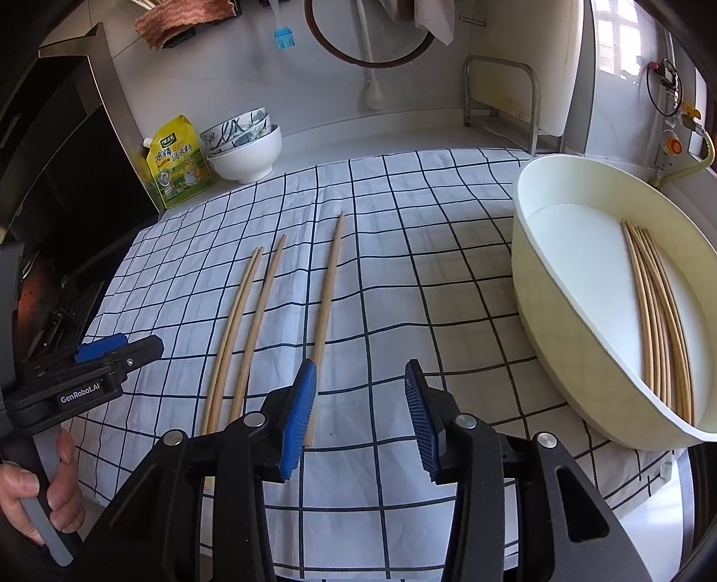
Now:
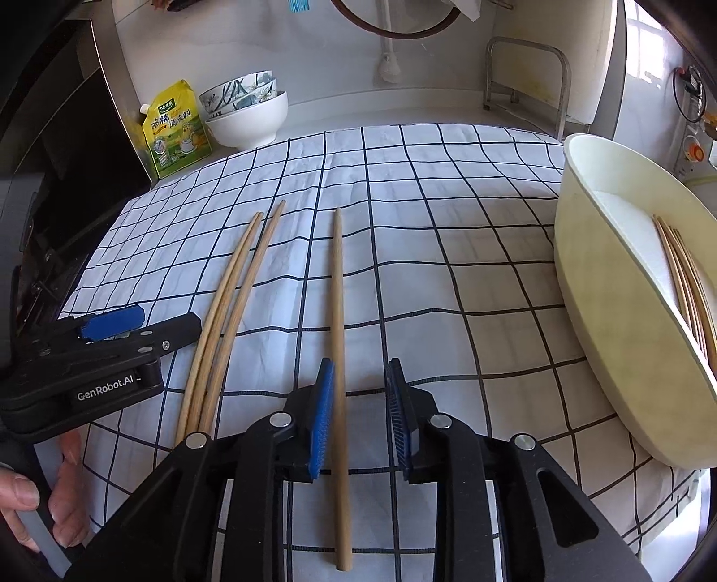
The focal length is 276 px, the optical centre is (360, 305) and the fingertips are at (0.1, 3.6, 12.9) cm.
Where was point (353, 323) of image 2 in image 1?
[342, 337]
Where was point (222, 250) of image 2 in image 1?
[235, 281]
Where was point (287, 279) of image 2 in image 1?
[291, 305]
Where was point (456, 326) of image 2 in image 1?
[424, 336]
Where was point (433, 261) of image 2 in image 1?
[407, 284]
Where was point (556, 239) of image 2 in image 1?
[512, 258]
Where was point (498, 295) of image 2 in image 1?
[462, 308]
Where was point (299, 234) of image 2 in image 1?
[299, 266]
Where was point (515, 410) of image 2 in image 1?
[472, 399]
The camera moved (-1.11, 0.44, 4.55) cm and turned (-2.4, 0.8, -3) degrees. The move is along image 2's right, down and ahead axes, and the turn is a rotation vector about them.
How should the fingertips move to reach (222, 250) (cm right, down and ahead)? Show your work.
Same point in image 1: (235, 281)
Lens distortion: too large to triangulate
Depth by eye ≈ 21.0 cm
Right of the camera ≈ -11.7 cm
Down from the camera ≈ -4.7 cm
From the fingertips = (right, down, depth) - fingertips = (-11.7, -4.7, 21.0) - (0.1, 3.6, 12.9) = (-11.8, -8.3, 8.1) cm
Would closing now pinch that exact spot? no
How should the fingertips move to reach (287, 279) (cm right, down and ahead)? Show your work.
Same point in image 1: (291, 305)
Lens distortion: too large to triangulate
Depth by eye ≈ 17.4 cm
Right of the camera ≈ -4.8 cm
Down from the camera ≈ -1.7 cm
From the fingertips = (right, down, depth) - fingertips = (-4.8, -1.7, 17.4) - (0.1, 3.6, 12.9) = (-4.9, -5.3, 4.5) cm
Would closing now pinch that exact spot? no
